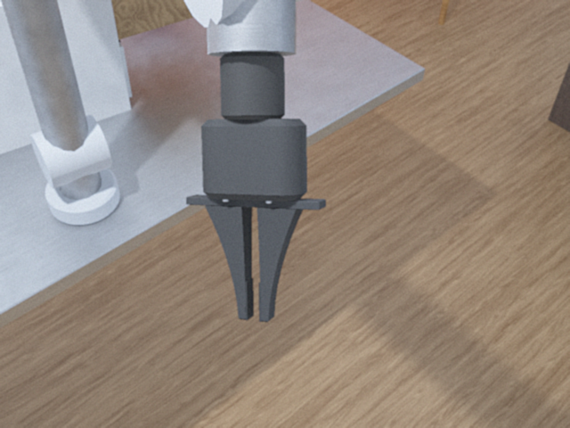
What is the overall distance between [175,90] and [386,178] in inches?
44.20

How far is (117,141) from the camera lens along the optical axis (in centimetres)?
118.0

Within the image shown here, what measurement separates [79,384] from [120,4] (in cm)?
101.7

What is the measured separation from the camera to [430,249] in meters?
2.056

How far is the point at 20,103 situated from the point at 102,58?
151 millimetres

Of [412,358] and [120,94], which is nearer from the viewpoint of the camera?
[120,94]

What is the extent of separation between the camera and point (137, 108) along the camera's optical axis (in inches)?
48.91

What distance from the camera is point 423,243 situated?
2.070 meters

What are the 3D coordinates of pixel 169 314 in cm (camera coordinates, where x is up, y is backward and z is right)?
(-27.4, -187.9, -31.6)

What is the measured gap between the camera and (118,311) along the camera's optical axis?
1.882 metres

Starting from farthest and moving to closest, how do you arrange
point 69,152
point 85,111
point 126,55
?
point 126,55 > point 85,111 > point 69,152

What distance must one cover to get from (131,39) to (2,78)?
14.86 inches

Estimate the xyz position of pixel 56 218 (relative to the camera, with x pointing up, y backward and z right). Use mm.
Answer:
(-6, -1050, -350)

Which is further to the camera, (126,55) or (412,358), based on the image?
(412,358)

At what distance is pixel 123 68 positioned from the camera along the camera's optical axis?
3.852 feet

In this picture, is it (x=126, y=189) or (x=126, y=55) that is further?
(x=126, y=55)

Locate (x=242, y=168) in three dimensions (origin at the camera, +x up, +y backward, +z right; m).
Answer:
(0.032, -0.490, -0.030)

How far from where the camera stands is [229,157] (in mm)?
492

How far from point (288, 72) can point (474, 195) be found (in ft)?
3.594

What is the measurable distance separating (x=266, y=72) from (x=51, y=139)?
1.861 ft

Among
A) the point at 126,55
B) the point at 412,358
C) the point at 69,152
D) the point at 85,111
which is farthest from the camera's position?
the point at 412,358

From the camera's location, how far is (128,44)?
4.530 feet

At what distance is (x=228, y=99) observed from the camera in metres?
0.483
